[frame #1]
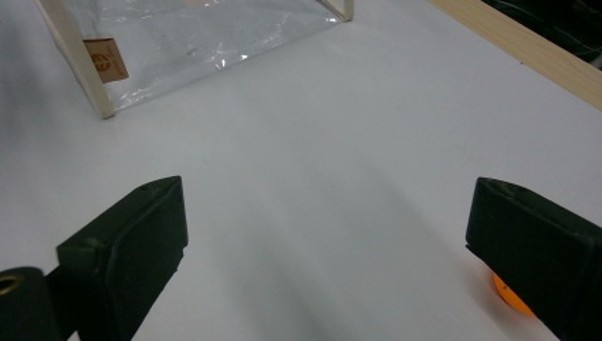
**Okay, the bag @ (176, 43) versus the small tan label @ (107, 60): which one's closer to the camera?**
the small tan label

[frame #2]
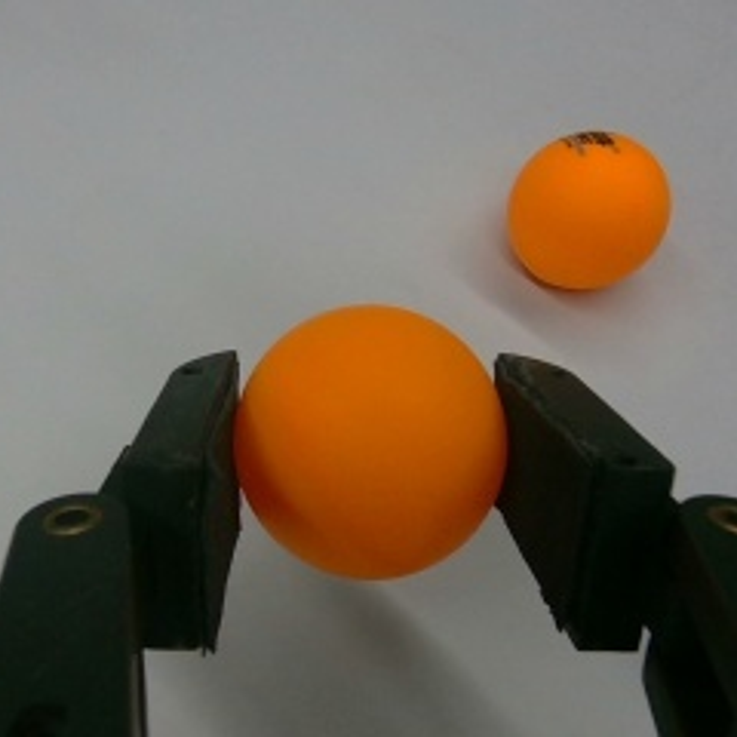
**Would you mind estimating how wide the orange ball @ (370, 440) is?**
3.3 cm

